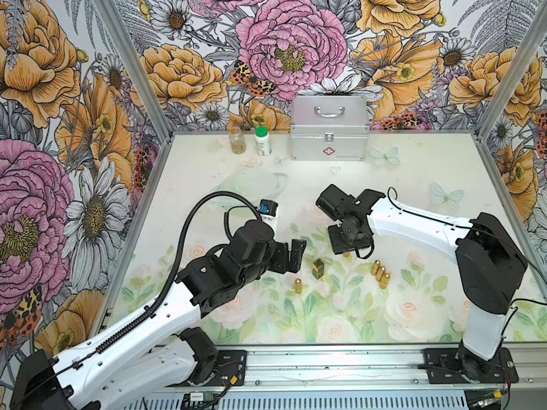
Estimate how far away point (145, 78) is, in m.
1.08
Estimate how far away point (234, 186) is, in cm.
109.4
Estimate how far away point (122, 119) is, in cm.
100.1
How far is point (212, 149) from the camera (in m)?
1.19
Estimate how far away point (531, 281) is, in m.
0.89
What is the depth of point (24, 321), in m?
0.65
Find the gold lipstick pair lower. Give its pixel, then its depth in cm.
(383, 278), 84.7 cm
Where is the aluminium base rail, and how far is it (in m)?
(342, 380), 0.748 m
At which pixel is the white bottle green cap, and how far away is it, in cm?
(262, 138), 111.9 cm
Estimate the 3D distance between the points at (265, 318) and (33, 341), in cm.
47.5
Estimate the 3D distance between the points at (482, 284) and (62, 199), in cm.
86.5
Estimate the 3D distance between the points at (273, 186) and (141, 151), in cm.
46.0
